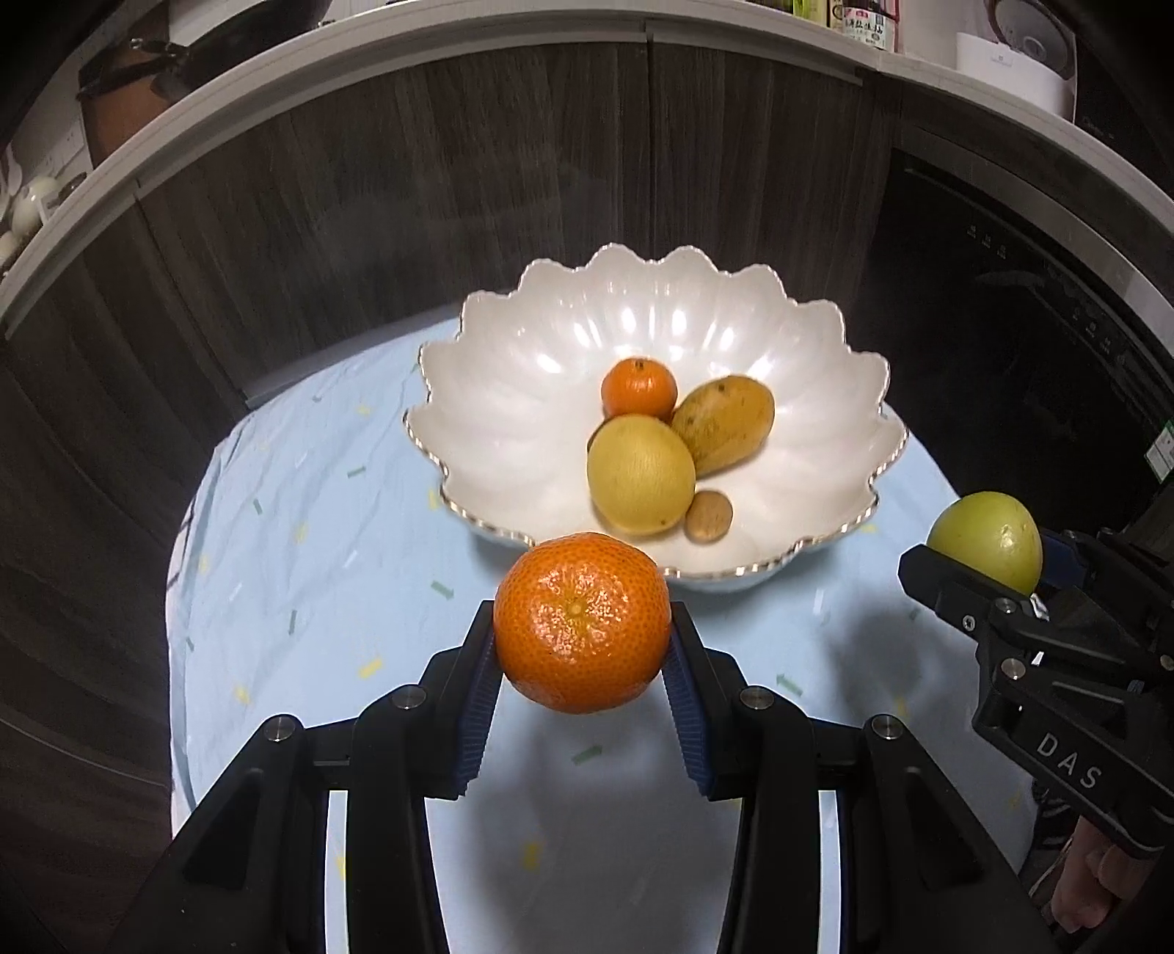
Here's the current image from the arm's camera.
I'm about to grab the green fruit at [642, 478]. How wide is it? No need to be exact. about 5 cm
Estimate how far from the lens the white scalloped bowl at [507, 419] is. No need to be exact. about 29 cm
